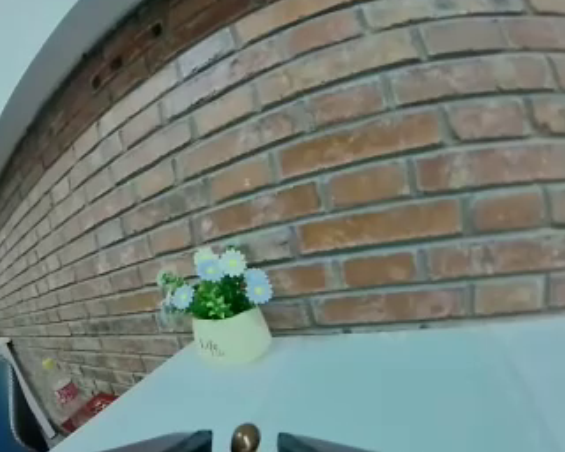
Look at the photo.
Compared with point (198, 117), is point (431, 205) closer to the camera? Yes or no?
=> Yes.
Compared with point (408, 285), is point (410, 414) closer to the camera? Yes or no?
=> Yes.
Compared with point (186, 292), is point (279, 398) closer to the camera? Yes or no?
=> Yes.
